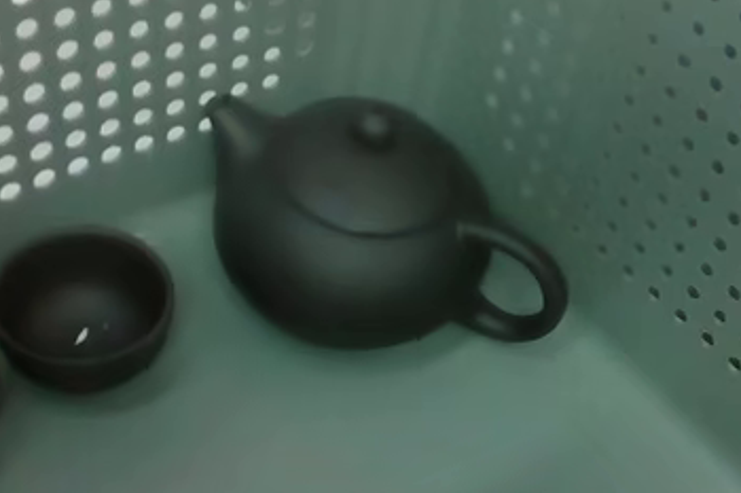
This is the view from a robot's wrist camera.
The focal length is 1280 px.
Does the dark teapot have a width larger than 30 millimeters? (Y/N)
Y.
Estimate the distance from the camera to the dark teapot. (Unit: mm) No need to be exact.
345
